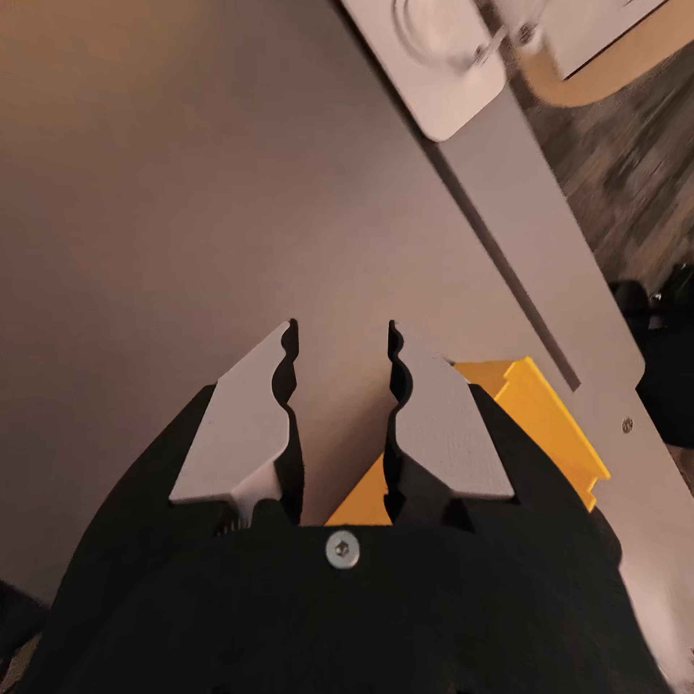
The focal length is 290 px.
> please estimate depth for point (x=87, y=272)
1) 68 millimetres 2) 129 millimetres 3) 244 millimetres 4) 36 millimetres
3) 244 millimetres
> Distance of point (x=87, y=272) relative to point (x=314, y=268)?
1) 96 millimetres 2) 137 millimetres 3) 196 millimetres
3) 196 millimetres
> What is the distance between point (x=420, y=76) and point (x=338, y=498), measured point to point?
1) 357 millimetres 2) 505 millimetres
2) 505 millimetres
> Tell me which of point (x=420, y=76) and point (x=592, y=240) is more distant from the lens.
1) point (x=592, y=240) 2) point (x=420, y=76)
1) point (x=592, y=240)
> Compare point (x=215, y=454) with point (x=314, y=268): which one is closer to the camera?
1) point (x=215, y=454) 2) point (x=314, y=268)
1) point (x=215, y=454)
